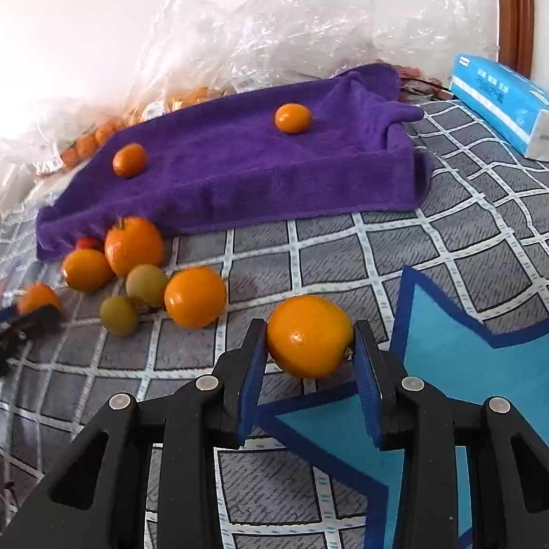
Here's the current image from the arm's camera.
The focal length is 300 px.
Q: If you stood beside the camera facing the same way as the lens, which side is the blue tissue pack on, left or right?
A: right
Q: Is it true that the small smooth orange fruit at (308, 329) is closer to the camera than the blue tissue pack?
A: yes
Q: Assuming they are the same real size, which would fill less of this camera's frame, the small smooth orange fruit at (308, 329) or the blue tissue pack?
A: the blue tissue pack
Q: Which side of the blue tissue pack would I tap, left or right as seen in the image, to move it closer to the small smooth orange fruit at (308, 329)?
A: right
Q: Scanning the photo from top to bottom, which of the blue tissue pack or the small smooth orange fruit at (308, 329) would you reach last?
A: the small smooth orange fruit
Q: In a Cartesian frame with y pointing up over the image, would subtracting the y of the small smooth orange fruit at (308, 329) from the y of the blue tissue pack give a negative or positive number?
A: positive
